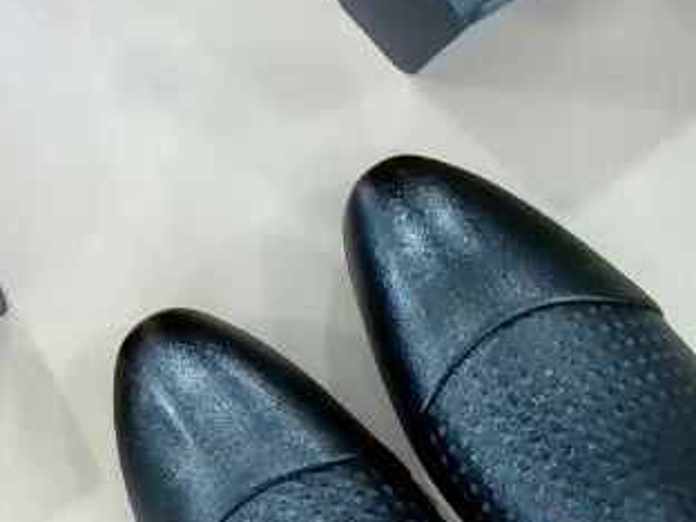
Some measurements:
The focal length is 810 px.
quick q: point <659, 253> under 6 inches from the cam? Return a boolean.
false

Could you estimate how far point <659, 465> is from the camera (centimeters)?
18.3 centimeters

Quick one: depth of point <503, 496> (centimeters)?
19.5 centimeters

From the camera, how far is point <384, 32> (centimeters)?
26.6 centimeters

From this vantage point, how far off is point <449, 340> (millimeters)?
213 millimeters

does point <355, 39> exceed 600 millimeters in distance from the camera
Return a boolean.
false

